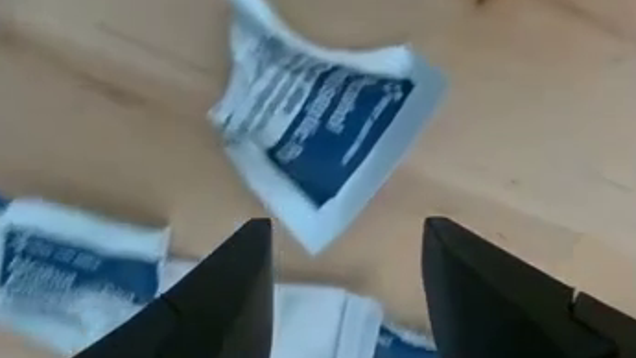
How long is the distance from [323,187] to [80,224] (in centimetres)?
5.6

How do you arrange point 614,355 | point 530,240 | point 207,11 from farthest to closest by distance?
point 530,240 > point 207,11 > point 614,355

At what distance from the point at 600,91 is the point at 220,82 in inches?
3.02

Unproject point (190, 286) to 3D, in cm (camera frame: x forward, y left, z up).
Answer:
(7.8, 1.6, -1.4)

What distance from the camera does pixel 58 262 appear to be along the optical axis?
0.462ft

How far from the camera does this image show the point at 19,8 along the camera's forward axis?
0.381ft

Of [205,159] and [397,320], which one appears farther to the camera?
[397,320]

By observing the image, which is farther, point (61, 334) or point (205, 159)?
point (61, 334)

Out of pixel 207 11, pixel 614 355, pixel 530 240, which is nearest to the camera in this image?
pixel 614 355

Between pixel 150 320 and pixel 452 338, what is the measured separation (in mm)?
48

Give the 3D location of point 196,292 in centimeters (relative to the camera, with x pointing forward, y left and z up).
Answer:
(7.6, 1.5, -1.4)

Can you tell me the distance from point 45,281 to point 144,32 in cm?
6.7

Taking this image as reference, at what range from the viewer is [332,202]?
0.134 metres

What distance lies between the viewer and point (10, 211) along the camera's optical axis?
0.133 m

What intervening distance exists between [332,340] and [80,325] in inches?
2.56

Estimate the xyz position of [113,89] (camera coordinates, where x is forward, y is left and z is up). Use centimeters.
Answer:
(12.5, 4.3, 1.9)

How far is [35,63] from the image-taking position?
0.402 ft

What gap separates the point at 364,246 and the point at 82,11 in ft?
0.264

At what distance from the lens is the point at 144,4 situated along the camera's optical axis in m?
0.115

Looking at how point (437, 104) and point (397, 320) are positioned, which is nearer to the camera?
point (437, 104)

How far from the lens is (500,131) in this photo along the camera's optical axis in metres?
0.126

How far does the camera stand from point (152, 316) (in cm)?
7.0

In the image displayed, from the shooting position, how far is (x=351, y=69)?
0.118 m
